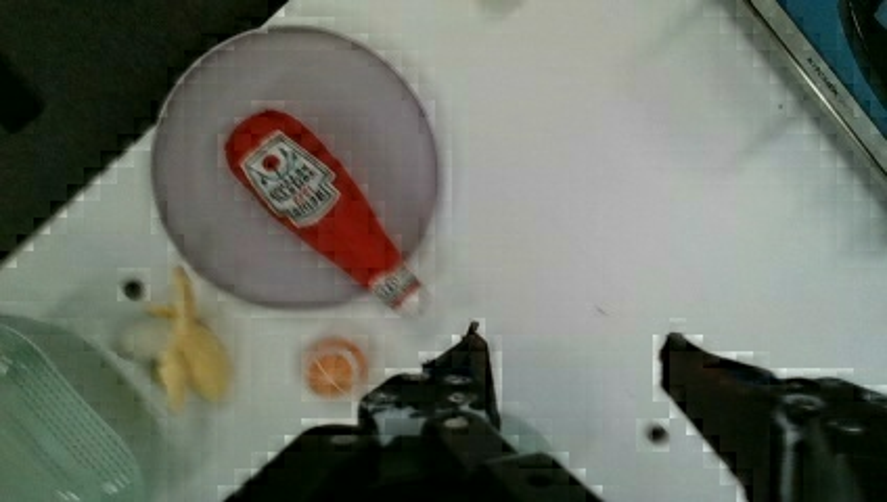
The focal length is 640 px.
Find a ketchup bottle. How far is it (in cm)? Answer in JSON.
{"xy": [285, 166], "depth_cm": 54.3}
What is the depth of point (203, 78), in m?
0.544
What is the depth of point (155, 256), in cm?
56.2
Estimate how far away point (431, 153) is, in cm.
56.7
